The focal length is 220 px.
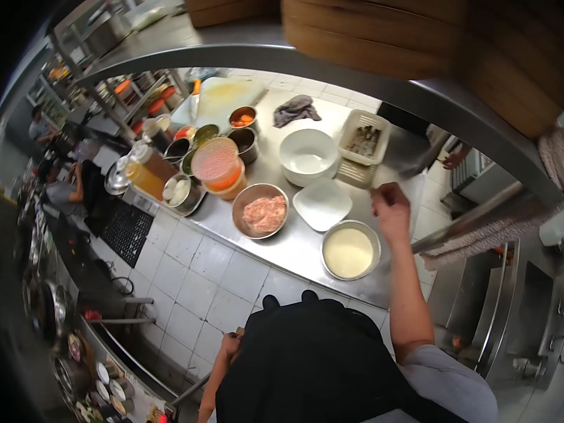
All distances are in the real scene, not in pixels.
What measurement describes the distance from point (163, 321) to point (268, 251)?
4.023 feet

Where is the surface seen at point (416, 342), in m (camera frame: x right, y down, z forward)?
(0.253, 0.254, 0.301)

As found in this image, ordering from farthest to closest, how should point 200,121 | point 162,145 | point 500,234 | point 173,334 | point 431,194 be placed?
point 431,194 > point 173,334 > point 200,121 > point 162,145 > point 500,234

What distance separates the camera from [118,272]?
1361mm

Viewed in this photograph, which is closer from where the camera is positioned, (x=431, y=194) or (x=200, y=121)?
(x=200, y=121)

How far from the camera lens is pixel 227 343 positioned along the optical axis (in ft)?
1.867

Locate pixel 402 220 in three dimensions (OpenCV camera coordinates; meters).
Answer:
(0.227, 0.016, 0.363)

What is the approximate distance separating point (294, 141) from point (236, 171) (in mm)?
216

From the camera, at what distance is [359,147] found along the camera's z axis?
2.305 ft

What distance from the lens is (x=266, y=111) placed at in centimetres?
82.2

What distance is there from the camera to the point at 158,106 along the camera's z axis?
119.6 cm

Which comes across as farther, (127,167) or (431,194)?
(431,194)

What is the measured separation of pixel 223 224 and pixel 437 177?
1.523m

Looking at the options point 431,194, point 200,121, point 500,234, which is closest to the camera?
point 500,234

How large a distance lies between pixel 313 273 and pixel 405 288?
0.310 m

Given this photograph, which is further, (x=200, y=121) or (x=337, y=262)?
(x=200, y=121)

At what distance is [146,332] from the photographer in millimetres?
1196

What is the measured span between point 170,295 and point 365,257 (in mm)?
1412

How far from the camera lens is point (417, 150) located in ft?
2.341

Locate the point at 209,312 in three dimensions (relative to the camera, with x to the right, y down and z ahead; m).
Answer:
(-0.514, 0.680, 1.308)

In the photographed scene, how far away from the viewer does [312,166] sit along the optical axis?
710 mm

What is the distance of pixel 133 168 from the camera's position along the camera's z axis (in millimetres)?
578

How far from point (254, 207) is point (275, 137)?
1.051 feet
